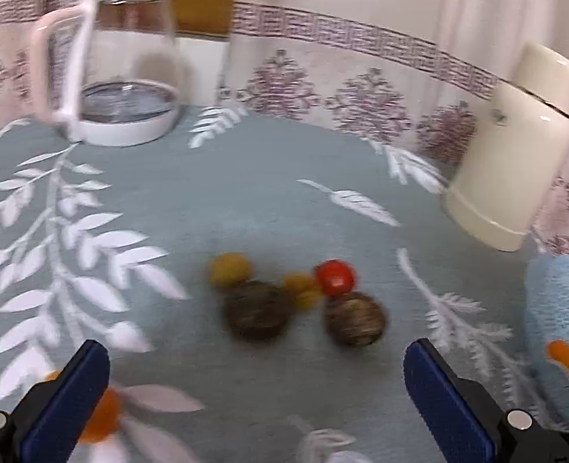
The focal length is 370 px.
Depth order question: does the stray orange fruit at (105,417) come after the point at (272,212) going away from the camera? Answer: no
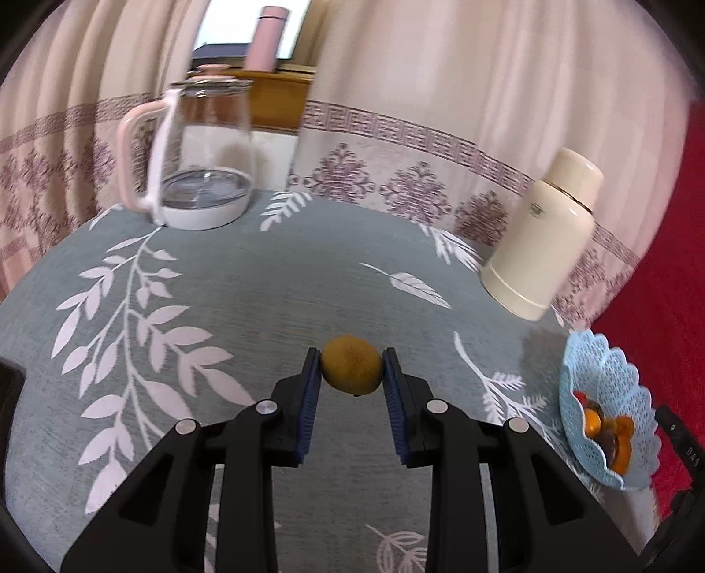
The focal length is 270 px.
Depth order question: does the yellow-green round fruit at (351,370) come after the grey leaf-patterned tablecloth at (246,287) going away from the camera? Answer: no
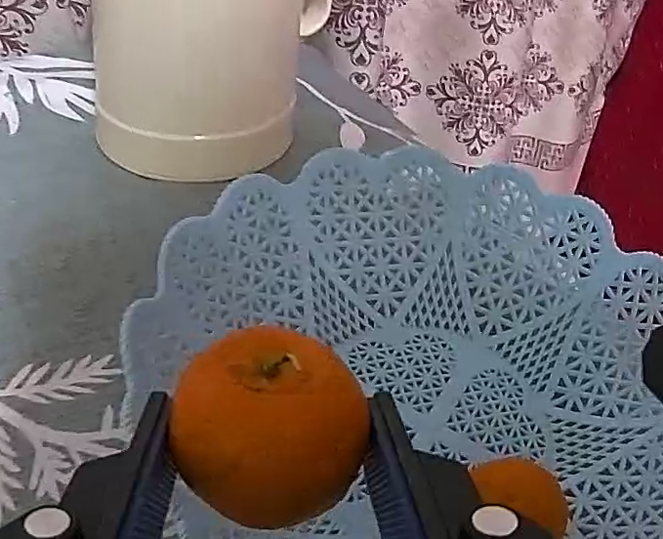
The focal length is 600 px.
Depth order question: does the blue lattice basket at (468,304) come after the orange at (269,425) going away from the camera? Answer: yes
